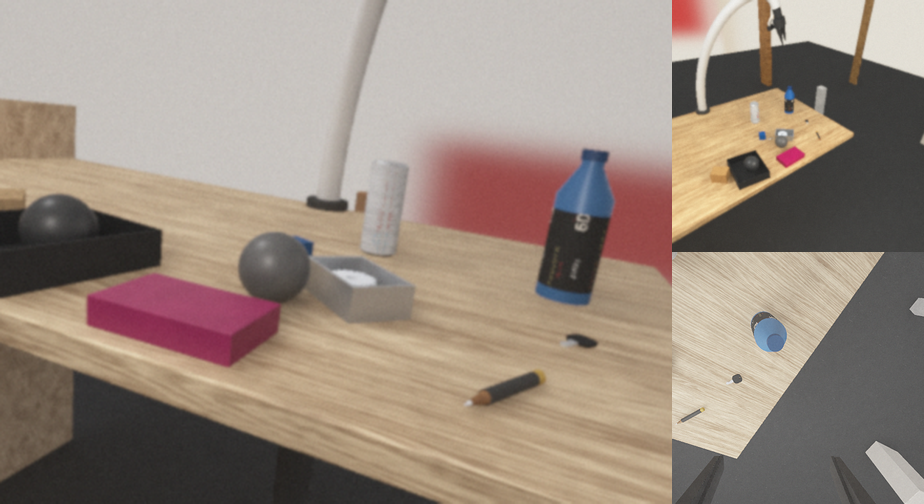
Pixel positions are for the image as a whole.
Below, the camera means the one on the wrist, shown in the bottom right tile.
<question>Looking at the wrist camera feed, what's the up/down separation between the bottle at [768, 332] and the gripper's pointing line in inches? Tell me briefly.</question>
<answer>1.9 inches up relative to the gripper axis.</answer>
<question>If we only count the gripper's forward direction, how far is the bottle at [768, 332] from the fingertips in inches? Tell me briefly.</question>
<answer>12.1 inches forward.</answer>
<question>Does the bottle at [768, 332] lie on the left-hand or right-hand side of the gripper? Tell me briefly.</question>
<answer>Looks like left.</answer>
